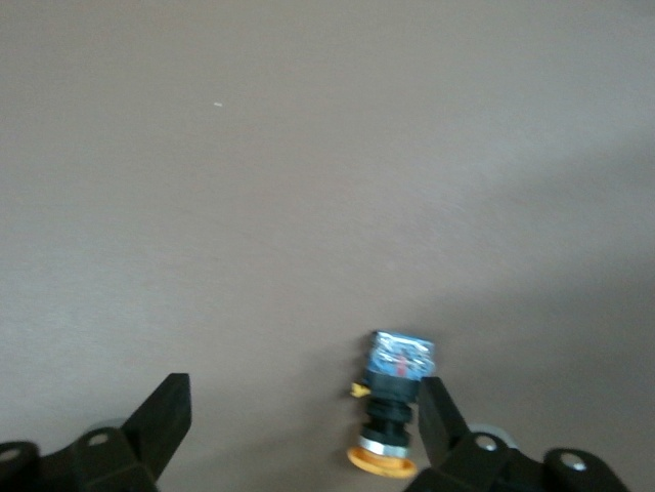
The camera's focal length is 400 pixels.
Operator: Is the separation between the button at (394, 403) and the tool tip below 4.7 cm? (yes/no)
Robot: No
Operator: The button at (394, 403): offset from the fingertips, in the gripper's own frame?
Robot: 4.6 cm right / 3.0 cm down / 5.8 cm forward
